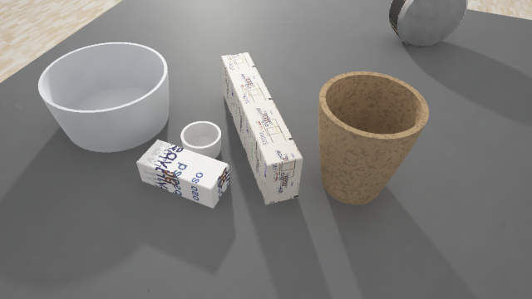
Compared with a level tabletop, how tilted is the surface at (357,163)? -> Approximately 82°
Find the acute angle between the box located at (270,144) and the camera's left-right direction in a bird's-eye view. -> Approximately 73°
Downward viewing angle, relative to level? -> Approximately 45°
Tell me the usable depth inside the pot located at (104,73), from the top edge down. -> Approximately 5 cm
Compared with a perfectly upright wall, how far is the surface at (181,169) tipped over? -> Approximately 90°
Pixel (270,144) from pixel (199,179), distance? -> Approximately 6 cm
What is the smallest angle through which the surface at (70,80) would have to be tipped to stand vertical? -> Approximately 7°
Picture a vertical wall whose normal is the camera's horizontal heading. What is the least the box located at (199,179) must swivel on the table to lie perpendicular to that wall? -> Approximately 68°
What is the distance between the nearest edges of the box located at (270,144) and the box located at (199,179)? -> Approximately 2 cm
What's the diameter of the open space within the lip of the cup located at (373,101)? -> Approximately 7 cm
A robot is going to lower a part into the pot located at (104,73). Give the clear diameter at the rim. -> Approximately 10 cm
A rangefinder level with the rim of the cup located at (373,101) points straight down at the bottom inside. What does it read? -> Approximately 8 cm
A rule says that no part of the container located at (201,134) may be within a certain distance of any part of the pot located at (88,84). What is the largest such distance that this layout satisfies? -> Approximately 3 cm
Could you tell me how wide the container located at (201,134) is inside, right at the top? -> Approximately 3 cm
